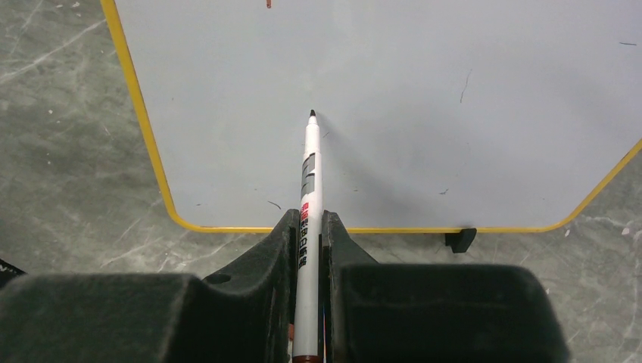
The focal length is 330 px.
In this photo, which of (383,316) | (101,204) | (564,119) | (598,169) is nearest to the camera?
(383,316)

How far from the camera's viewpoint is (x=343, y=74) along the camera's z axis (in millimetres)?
185

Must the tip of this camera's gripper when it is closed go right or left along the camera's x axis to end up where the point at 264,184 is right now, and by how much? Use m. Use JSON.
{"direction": "left", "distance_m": 0.040}

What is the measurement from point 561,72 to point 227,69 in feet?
0.641

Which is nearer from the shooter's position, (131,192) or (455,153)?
(455,153)

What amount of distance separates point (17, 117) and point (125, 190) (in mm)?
108

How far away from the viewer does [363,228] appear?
28.0 cm

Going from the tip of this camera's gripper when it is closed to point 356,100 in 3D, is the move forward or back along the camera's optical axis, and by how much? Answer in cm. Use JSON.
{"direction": "forward", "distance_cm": 4.8}

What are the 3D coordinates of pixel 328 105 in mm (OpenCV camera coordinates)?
(1, -45, 198)

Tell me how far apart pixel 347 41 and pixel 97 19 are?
265 millimetres

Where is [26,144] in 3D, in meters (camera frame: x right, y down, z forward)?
(-0.254, -0.030, 0.274)

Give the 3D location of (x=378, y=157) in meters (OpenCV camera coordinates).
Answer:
(0.036, -0.016, 0.230)

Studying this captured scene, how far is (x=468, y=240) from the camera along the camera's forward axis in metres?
0.294

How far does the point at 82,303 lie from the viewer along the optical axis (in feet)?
0.108

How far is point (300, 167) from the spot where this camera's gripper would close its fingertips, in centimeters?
8.6

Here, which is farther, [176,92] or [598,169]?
[598,169]

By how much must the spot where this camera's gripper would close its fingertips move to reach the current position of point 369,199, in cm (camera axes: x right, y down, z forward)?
(3.9, -0.4, 10.9)

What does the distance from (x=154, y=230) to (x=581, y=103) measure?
0.334m

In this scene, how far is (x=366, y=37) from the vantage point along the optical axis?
0.172 m

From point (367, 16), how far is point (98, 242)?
27.3cm

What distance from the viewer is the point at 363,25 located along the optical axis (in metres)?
0.168

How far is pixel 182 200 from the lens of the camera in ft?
0.790

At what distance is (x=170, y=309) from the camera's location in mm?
34

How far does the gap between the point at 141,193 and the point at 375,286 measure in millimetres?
300

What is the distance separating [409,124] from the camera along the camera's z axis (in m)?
0.212

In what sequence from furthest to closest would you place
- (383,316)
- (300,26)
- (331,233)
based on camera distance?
1. (300,26)
2. (331,233)
3. (383,316)

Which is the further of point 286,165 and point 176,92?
point 286,165
